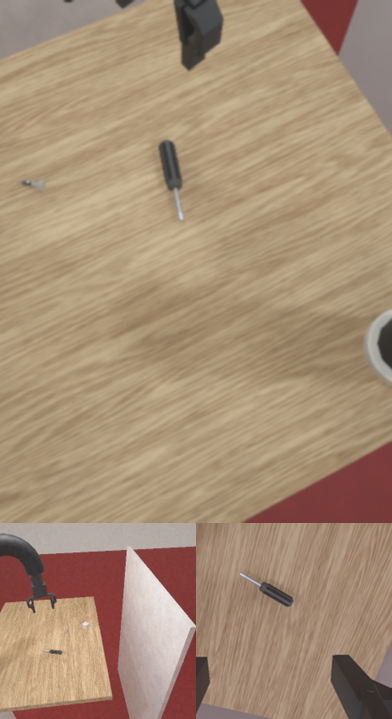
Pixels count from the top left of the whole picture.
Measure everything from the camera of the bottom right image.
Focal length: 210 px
Seen from the camera, pixel [340, 565] lies at a depth of 384 millimetres.
The screwdriver at [272, 591] appears at a camera distance of 365 millimetres.
Pixel [236, 635] sits 403 millimetres from the camera.
Relative to the camera, pixel [301, 588] sits at a depth of 389 millimetres.
